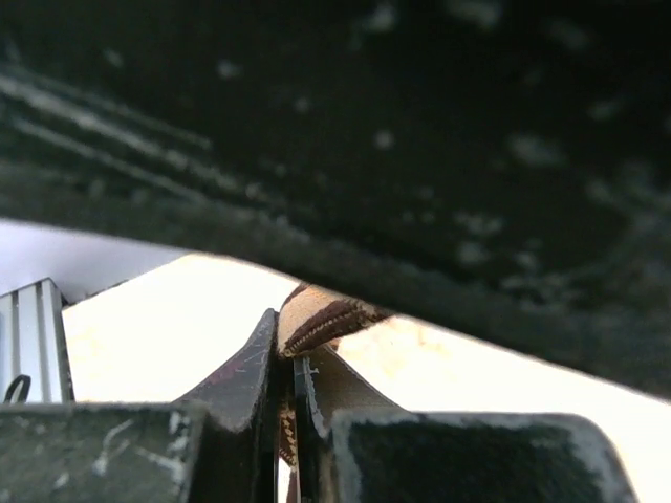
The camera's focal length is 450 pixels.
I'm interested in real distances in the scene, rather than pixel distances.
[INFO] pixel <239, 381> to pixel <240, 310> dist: 43.1 cm
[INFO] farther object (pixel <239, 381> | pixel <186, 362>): Pixel <186, 362>
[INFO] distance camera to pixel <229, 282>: 53.4 cm
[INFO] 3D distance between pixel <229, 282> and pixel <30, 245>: 24.9 cm
